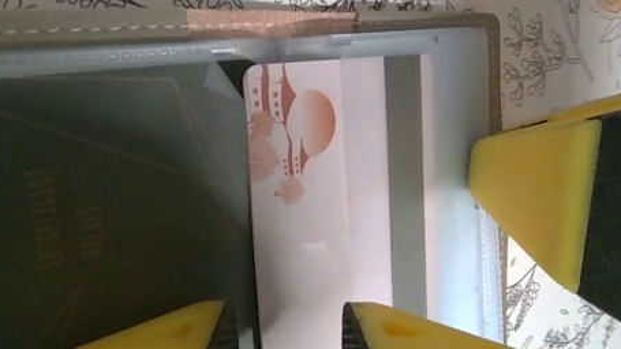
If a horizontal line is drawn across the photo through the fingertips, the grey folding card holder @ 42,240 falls above it.
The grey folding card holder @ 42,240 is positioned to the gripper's left.
